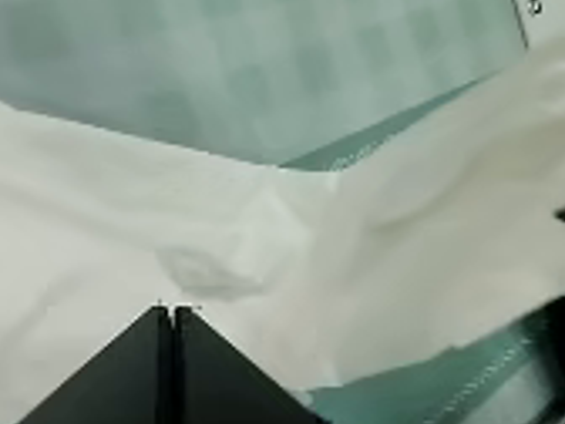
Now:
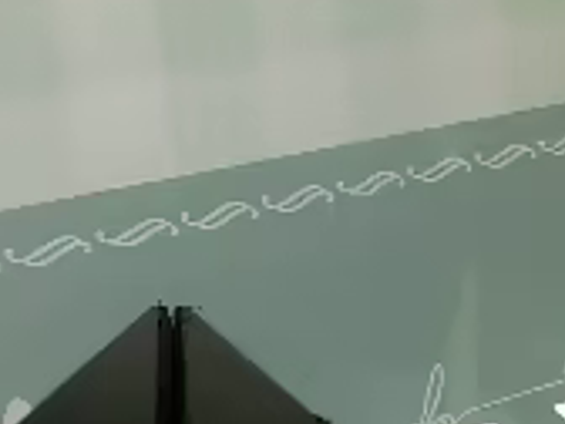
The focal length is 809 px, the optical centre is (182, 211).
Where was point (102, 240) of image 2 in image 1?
out of view
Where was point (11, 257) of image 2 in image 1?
out of view
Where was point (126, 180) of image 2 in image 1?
out of view
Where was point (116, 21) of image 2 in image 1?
out of view
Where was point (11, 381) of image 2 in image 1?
out of view
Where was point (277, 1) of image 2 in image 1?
out of view
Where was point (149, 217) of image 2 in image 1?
out of view
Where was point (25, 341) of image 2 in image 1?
out of view
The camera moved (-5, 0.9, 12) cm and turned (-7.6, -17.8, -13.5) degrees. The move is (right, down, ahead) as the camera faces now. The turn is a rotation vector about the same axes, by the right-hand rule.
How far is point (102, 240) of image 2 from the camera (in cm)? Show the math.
Match in image 1: out of view, so can't triangulate
Estimated depth ≈ 30.9 cm
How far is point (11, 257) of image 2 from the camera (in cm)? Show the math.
Match in image 1: out of view, so can't triangulate
Estimated depth ≈ 29.8 cm
